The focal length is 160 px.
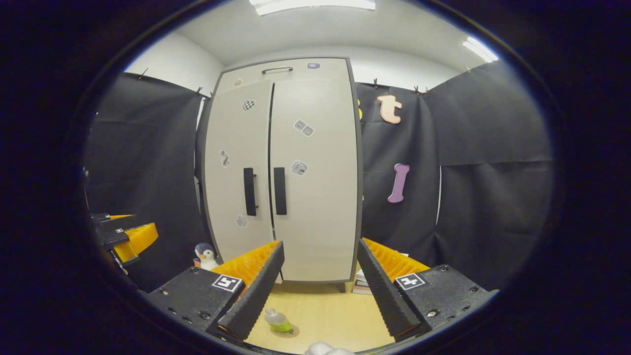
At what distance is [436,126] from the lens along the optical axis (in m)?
0.884

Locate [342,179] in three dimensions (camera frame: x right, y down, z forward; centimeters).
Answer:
(7.3, -0.6, 43.7)

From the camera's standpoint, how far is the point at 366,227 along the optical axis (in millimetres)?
1008

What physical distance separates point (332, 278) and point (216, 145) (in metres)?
0.652

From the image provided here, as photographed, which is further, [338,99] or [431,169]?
[431,169]

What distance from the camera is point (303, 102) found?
414 mm

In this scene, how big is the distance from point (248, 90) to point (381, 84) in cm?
106.1

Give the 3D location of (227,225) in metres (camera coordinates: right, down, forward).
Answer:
(-0.303, 0.170, 0.452)

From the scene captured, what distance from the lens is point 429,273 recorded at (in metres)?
0.061

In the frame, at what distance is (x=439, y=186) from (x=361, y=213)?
3.066ft

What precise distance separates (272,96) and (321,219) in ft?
1.486

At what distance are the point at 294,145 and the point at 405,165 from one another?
34.43 inches

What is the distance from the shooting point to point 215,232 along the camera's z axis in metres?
0.454

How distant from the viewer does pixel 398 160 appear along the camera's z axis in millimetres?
970

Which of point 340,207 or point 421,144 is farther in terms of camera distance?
point 421,144

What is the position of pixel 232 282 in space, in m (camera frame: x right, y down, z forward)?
(-0.047, 0.065, 0.061)

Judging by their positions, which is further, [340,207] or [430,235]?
[430,235]

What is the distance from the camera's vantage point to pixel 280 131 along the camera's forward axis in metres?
0.419

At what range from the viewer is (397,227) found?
39.37 inches

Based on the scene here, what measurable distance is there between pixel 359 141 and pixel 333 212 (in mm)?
245

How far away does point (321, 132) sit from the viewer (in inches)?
16.60
